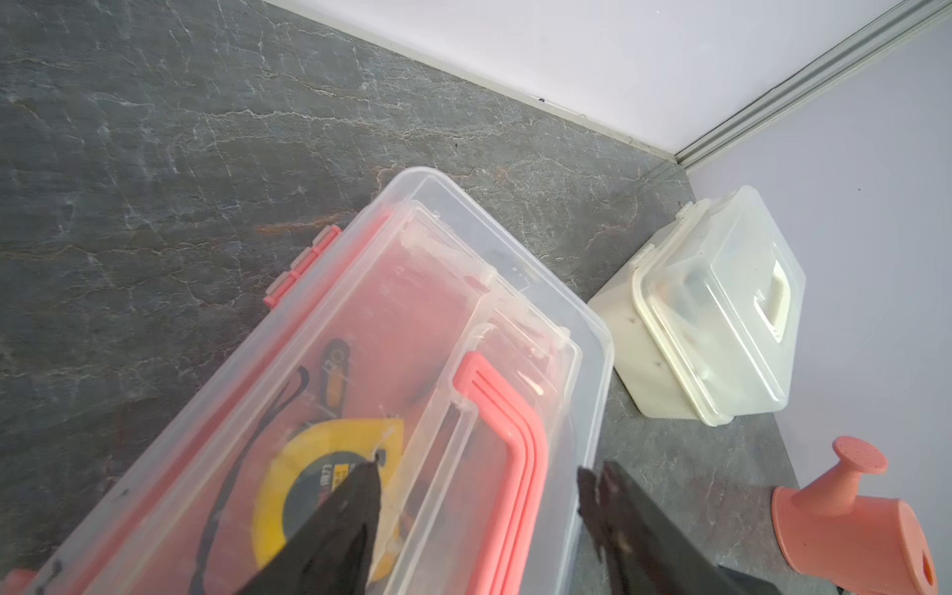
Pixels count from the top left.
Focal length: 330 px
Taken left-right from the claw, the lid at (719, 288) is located nineteen centimetres to the right.
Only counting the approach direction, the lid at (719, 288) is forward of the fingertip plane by eighteen centimetres.
